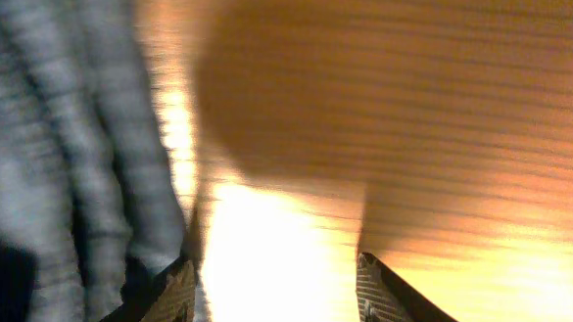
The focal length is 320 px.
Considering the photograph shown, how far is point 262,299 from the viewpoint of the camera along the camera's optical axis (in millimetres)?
106

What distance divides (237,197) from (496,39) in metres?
0.075

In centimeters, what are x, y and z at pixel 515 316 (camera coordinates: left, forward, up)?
(-8.0, 11.3, -5.5)

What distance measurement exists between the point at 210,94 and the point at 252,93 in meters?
0.010

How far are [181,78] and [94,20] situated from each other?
0.074ft

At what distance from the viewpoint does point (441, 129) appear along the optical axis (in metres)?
0.084

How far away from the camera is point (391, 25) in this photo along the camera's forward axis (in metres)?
0.073

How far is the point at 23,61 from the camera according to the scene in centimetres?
7.2

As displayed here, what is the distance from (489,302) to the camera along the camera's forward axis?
0.362 feet

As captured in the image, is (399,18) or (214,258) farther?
(214,258)

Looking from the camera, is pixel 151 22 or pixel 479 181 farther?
pixel 479 181

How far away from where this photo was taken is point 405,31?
74 mm

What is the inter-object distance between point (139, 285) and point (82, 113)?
0.185ft

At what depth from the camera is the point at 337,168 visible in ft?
0.287

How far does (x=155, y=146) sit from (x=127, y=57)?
2.3 centimetres

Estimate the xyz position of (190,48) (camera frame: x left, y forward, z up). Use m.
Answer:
(0.022, 0.073, 0.026)

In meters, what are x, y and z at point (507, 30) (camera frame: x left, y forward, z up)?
(-0.051, 0.075, 0.030)

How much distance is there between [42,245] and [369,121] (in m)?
0.099

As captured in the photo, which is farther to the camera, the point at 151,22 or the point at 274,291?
the point at 274,291

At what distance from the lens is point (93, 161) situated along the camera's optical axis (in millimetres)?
83

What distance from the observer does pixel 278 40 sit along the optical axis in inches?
2.89
